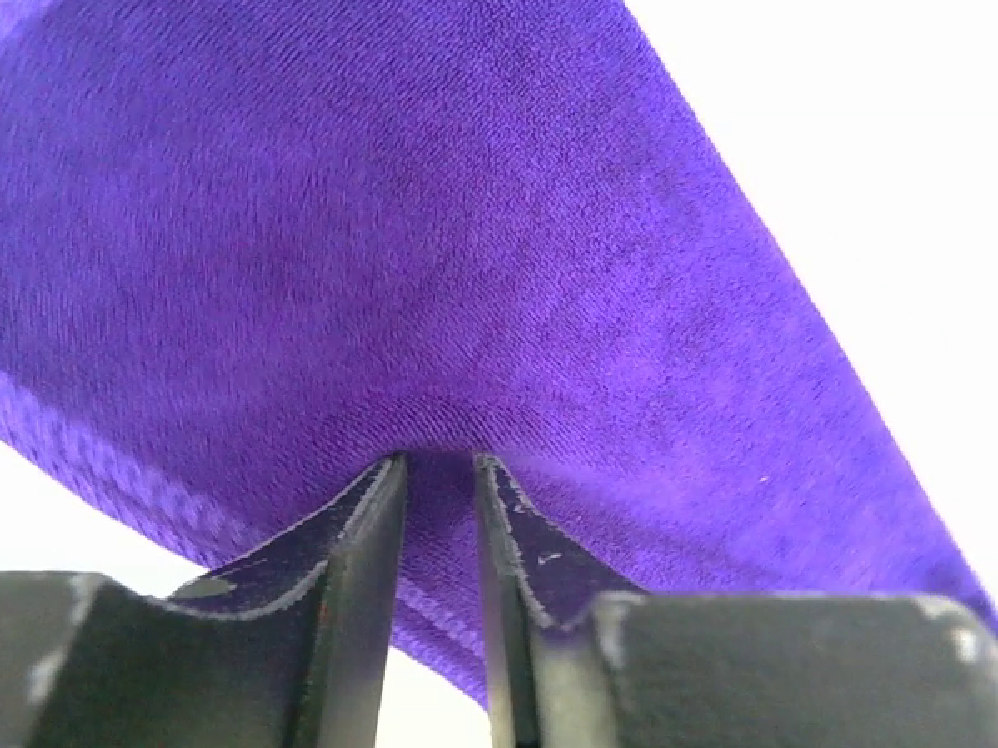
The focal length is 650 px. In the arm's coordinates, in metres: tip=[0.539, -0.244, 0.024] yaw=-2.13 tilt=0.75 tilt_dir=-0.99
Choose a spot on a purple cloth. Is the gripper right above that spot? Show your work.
Purple cloth: at (267, 239)
Where the gripper would land: (436, 469)
Error right in the image ≈ -0.035 m
Error up in the image ≈ 0.051 m
Image right, in the arm's axes = (cos(yaw), sin(yaw)) = (cos(-2.13), sin(-2.13)) = (-0.531, -0.848)
Image up, in the arm's axes = (-sin(yaw), cos(yaw)) = (0.848, -0.531)
Move = error right × image right + error up × image up = -0.035 × (-0.531, -0.848) + 0.051 × (0.848, -0.531) = (0.062, 0.003) m
New position = tip + move = (0.539, -0.244) + (0.062, 0.003) = (0.601, -0.241) m
Length of the move = √(0.062² + 0.003²) = 0.062 m
Lined up (within 0.02 m)? 0.062 ≥ 0.02, so no
